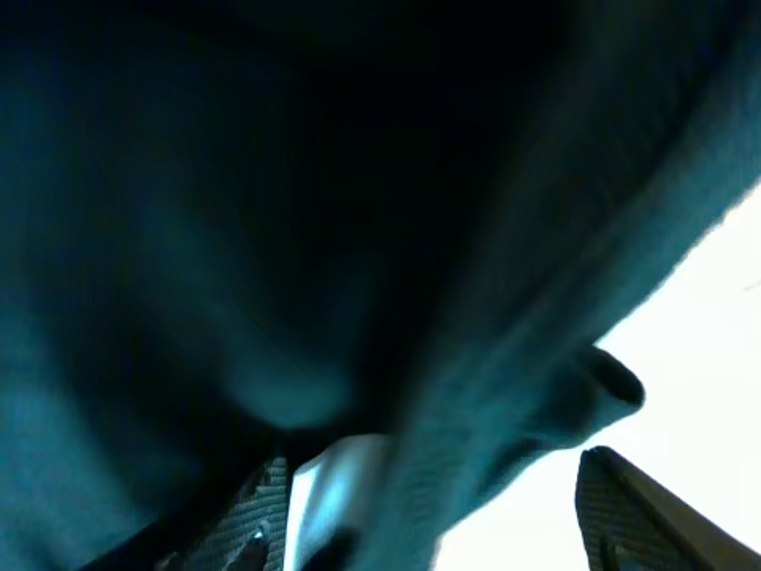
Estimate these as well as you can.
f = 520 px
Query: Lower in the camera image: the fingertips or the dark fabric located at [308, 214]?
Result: In the camera image, the fingertips appear lower than the dark fabric located at [308, 214].
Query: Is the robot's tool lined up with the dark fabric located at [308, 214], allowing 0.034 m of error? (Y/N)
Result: N
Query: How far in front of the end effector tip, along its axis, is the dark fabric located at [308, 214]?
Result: 0.055 m along the approach axis.
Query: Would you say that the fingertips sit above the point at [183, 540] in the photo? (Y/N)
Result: Y.
